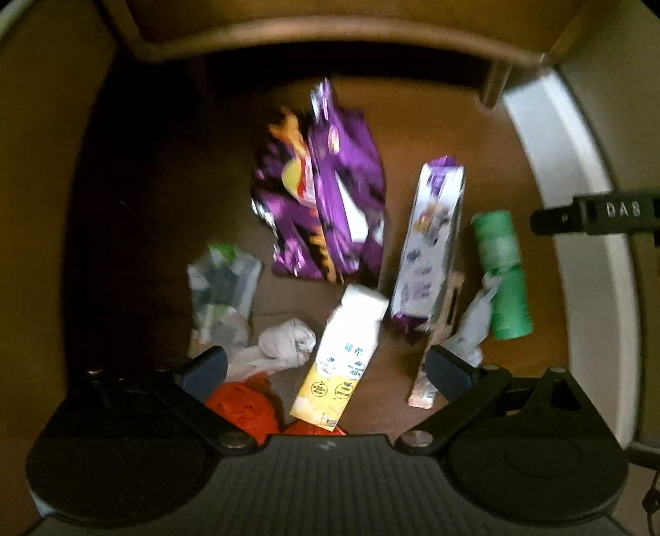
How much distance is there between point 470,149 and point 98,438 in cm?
43.4

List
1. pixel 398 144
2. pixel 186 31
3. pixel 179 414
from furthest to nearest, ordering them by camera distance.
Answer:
pixel 398 144 → pixel 186 31 → pixel 179 414

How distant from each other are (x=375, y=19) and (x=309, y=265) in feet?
0.853

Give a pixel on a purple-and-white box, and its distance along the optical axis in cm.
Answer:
[433, 248], 25.4 cm

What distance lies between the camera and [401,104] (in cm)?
35.0

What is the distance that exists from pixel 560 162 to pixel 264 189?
36.2cm

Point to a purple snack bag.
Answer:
(326,198)

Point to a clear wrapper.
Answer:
(221, 289)

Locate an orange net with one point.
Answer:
[243,406]

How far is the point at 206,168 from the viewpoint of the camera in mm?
324

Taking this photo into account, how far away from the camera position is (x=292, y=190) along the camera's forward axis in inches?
12.14

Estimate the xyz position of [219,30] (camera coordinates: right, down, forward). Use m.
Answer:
(-0.101, -0.228, 0.205)

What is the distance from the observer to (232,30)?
209mm

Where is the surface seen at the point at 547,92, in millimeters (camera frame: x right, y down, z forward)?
(282, -237, 267)

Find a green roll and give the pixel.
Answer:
(501, 276)

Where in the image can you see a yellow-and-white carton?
[340, 367]

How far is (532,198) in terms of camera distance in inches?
13.58

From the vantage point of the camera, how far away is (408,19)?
0.690ft

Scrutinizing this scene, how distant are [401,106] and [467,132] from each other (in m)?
0.095

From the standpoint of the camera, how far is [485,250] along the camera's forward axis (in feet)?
0.939

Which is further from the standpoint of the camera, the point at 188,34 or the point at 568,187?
the point at 568,187

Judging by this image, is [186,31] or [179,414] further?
[186,31]

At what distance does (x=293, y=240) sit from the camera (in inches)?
12.32
